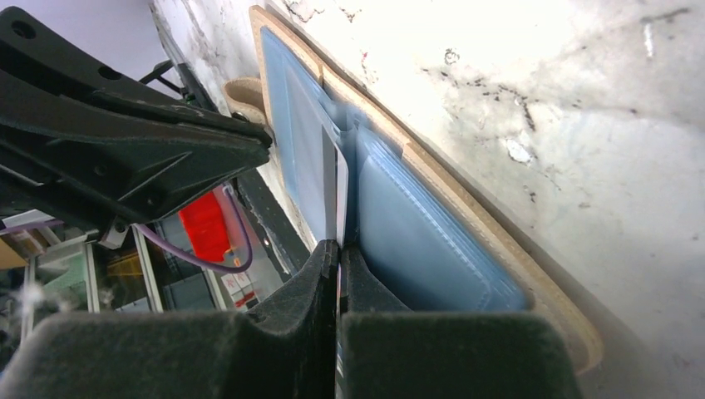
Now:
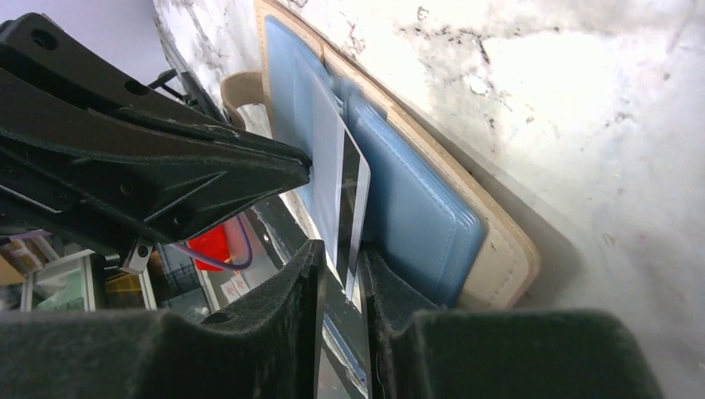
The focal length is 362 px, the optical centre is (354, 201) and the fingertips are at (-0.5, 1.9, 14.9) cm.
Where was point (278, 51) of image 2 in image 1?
[273, 64]
